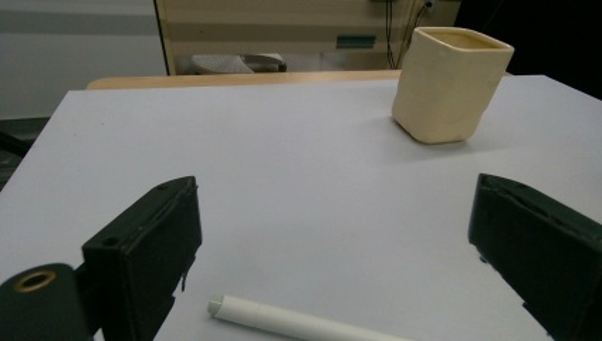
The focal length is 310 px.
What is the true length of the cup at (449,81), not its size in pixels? 140 millimetres
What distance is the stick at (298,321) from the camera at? 172 millimetres
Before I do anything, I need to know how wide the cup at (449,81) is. 95 millimetres
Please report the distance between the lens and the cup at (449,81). 299 millimetres
